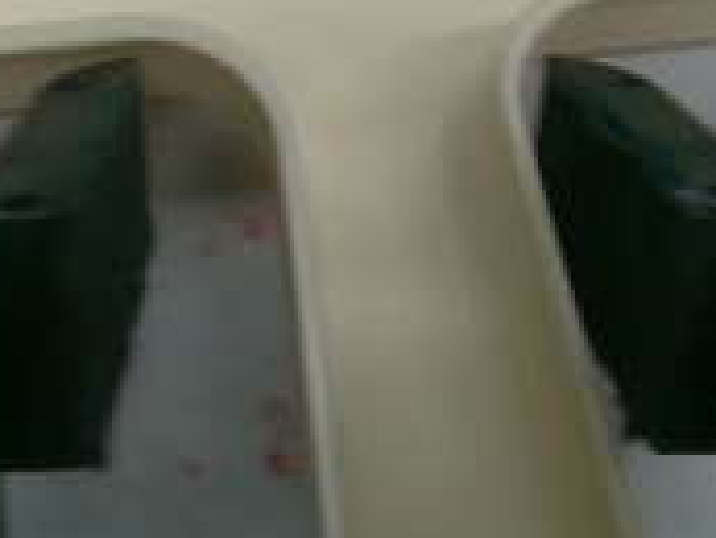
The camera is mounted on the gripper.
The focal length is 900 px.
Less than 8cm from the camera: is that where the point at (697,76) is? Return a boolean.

False

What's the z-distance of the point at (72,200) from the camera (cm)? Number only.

6.7

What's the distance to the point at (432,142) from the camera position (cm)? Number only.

10.3

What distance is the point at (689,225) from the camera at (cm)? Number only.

7.1

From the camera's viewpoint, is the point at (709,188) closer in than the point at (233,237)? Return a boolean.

True

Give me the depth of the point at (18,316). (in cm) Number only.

6.7

